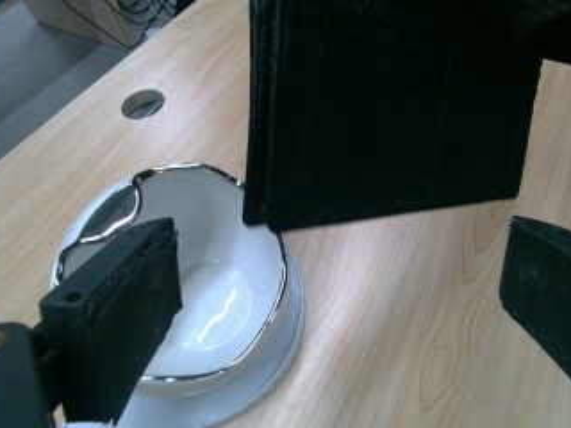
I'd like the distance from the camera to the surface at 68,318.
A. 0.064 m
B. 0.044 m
A
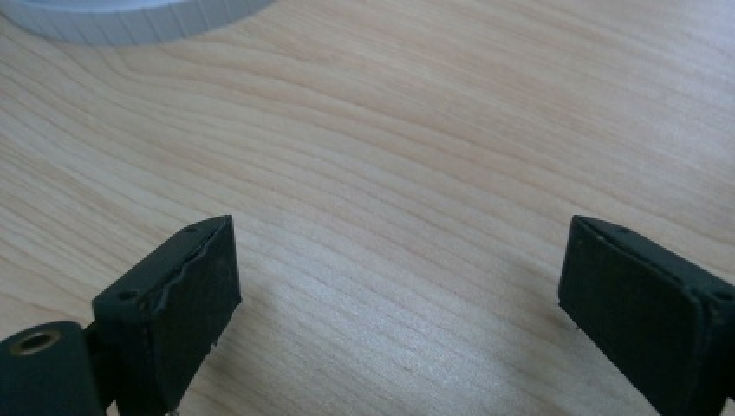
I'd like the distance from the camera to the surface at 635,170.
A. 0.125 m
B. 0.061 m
A
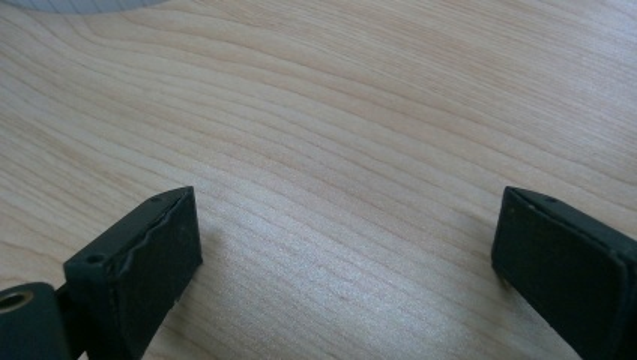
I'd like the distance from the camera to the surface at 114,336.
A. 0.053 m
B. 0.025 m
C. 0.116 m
A
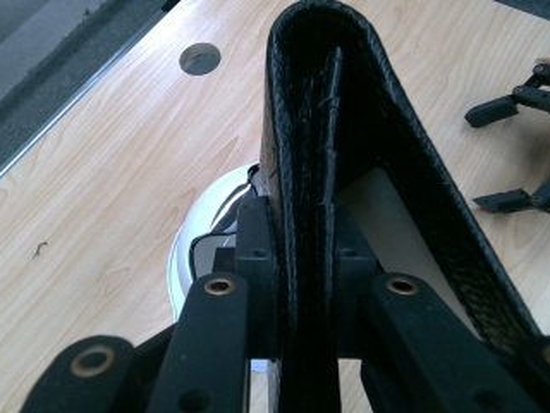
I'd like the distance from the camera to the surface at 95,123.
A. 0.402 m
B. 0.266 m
A
